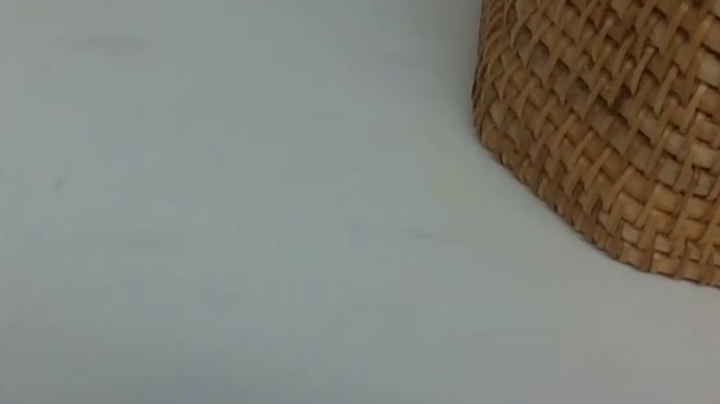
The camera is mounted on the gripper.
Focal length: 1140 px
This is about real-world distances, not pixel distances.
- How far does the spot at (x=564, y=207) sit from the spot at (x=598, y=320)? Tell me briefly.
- Roughly 3.5 centimetres.
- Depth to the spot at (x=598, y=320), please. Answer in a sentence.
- The camera is 28.8 centimetres from the spot at (x=598, y=320).
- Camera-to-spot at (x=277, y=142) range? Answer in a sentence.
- I'd estimate 31.2 centimetres.
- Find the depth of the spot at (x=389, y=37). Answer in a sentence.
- The camera is 36.0 centimetres from the spot at (x=389, y=37).
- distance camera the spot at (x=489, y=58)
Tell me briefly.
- Maybe 32.7 centimetres.
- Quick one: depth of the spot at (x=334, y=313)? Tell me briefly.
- 27.1 centimetres.
